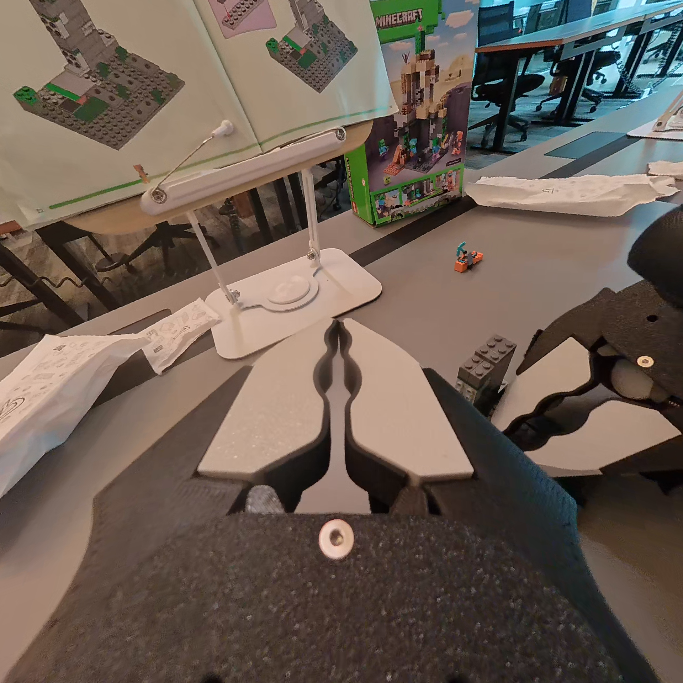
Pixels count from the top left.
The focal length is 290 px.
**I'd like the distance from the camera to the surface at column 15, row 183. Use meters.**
It's 0.199 m away.

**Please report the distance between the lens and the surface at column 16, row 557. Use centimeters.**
Estimated at 21.8 cm.

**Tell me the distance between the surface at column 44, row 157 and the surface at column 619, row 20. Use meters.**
Best guess: 4.201 m.

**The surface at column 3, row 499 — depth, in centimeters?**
Around 25.3 cm.

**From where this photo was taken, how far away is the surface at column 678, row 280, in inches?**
The camera is 3.6 in from the surface at column 678, row 280.

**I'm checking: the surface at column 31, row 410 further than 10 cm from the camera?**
yep

